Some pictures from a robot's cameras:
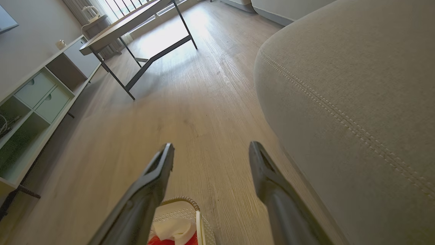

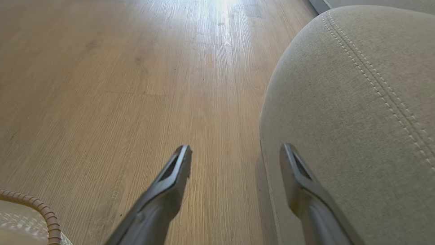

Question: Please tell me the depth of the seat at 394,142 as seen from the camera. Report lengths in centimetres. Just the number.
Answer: 14.1

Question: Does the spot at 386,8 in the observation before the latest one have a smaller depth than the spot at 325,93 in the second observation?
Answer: No.

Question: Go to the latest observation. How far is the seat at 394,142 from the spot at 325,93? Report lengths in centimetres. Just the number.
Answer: 8.2

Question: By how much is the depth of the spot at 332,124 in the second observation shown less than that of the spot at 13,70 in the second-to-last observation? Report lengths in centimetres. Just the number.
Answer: 135.5

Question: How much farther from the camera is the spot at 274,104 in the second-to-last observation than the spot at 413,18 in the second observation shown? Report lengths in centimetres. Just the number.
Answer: 19.9

